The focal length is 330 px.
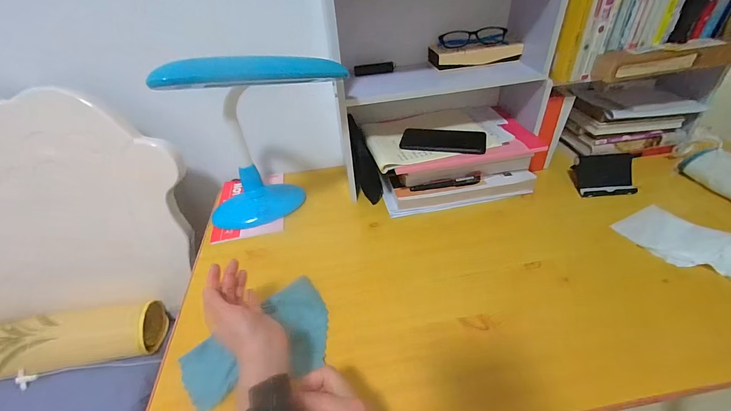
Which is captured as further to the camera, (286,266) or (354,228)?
(354,228)

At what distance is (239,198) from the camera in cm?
69.8

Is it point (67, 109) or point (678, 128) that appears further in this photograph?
point (678, 128)

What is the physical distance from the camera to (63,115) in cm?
55.9

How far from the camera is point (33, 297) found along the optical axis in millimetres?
788

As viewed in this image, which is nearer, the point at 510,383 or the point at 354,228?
the point at 510,383

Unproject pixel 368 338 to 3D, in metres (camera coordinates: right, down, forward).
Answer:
(0.004, 0.188, 0.465)

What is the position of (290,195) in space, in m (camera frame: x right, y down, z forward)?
(-0.161, -0.022, 0.702)

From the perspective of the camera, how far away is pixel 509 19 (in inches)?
26.32

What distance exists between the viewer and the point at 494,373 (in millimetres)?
408

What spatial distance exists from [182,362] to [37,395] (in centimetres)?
74.0

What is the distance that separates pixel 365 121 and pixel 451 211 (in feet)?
0.91

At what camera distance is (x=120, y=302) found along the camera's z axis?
0.77 metres

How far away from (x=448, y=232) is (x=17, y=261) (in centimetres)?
97.7

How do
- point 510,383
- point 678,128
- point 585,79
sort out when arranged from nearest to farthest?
point 510,383 → point 585,79 → point 678,128

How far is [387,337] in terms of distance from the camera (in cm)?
46.4

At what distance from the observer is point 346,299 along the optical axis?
51.5 centimetres

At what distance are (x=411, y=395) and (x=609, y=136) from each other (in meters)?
0.67

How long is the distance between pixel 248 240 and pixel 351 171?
23.5 cm

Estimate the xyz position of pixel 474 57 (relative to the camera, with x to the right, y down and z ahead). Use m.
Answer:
(0.207, -0.281, 0.624)

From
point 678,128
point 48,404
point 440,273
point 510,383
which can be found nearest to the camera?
point 510,383

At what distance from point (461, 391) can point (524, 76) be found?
1.808ft

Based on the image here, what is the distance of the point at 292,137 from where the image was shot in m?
0.78
